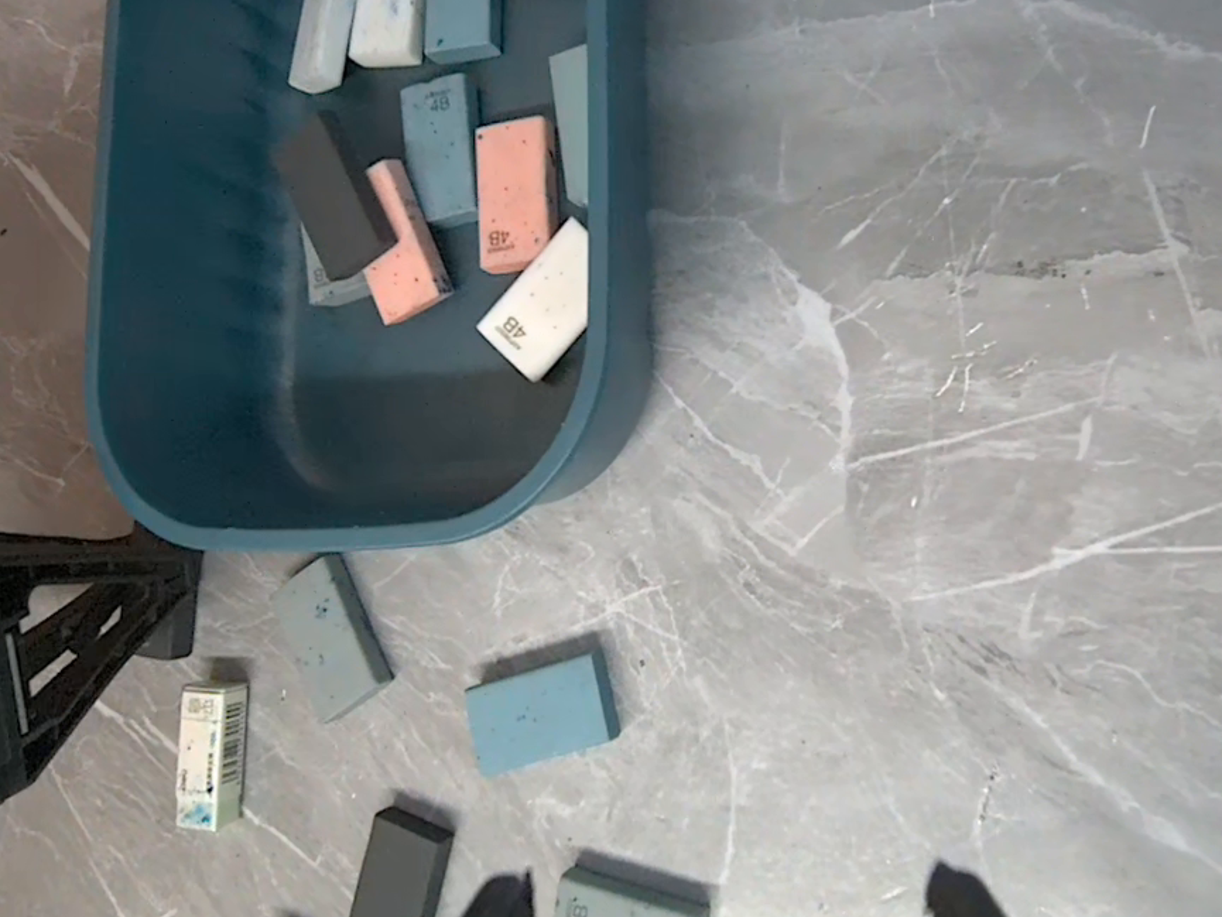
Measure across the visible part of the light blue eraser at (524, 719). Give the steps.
Actual size ≈ 4.6 cm
Edges: (472, 735), (610, 693)
Apparent size = sqrt((610 - 472)^2 + (735 - 693)^2) = 144 px
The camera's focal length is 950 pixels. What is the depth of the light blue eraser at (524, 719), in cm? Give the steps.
Distance from the camera = focal length * actual size / apparent size = 950 * 4.6 / 144 = 30.3 cm
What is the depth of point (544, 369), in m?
0.30
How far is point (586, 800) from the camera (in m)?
0.29
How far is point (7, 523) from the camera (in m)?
0.36
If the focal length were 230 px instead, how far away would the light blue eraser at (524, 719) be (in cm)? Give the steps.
Distance from the camera = focal length * actual size / apparent size = 230 * 4.6 / 144 = 7.3 cm
